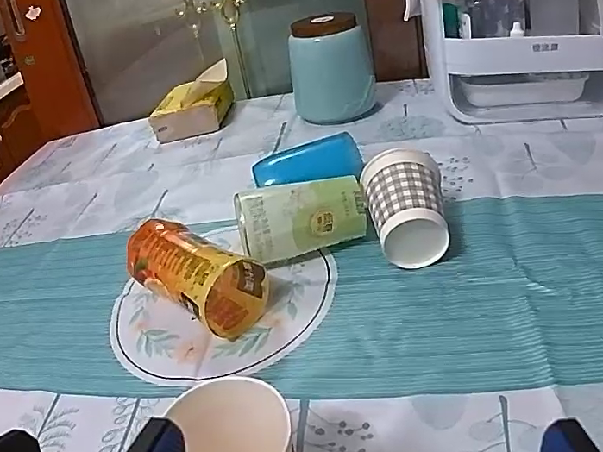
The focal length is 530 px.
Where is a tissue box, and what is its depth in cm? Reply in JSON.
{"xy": [195, 109], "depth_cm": 71.2}
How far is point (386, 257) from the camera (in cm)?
42.4
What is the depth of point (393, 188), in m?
0.42
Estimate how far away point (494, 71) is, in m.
0.57
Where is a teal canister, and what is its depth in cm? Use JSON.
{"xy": [329, 51], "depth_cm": 62.7}
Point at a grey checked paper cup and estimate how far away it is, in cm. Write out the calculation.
Position in the image: (401, 183)
Opposite edges: (393, 149), (424, 265)
Span in pixels = sqrt((424 - 393)^2 + (265 - 149)^2) = 120 px
True span: about 10.4 cm
Distance from the camera = focal length * true span / span in pixels = 530 * 10.4 / 120 = 45.9 cm
